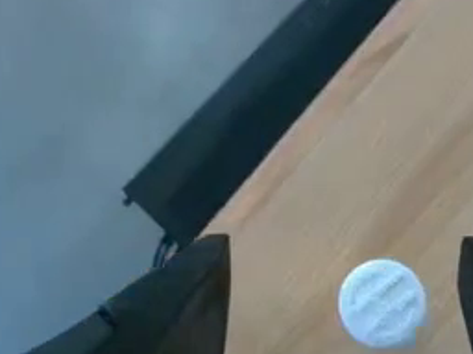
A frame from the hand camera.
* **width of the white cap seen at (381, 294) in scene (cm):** 1.8
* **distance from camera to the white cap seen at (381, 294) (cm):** 12.4
